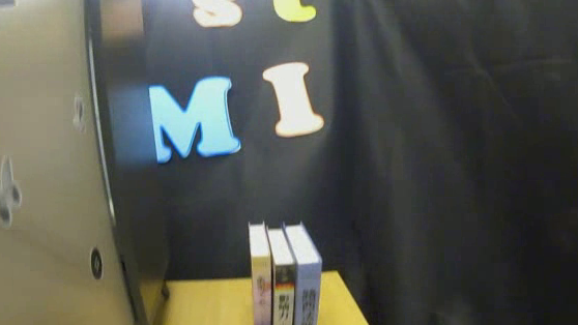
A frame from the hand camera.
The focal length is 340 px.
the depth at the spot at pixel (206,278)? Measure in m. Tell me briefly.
Seen from the camera, the spot at pixel (206,278) lies at a depth of 0.907 m.

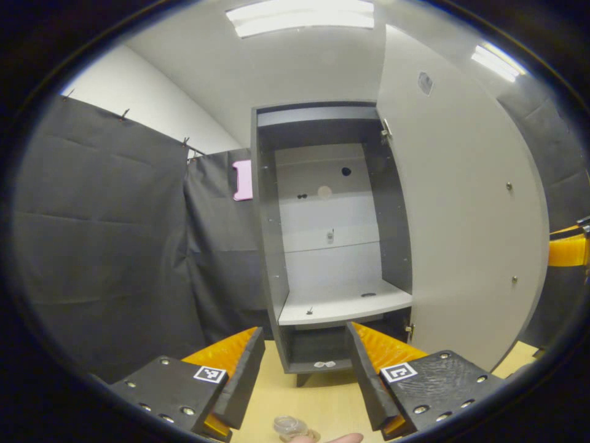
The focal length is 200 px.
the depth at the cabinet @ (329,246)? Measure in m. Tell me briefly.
Seen from the camera, the cabinet @ (329,246) lies at a depth of 0.699 m.

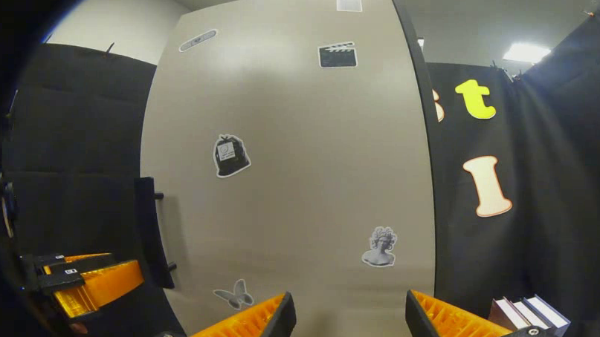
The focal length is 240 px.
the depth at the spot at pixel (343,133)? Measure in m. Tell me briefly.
Seen from the camera, the spot at pixel (343,133) lies at a depth of 0.270 m.

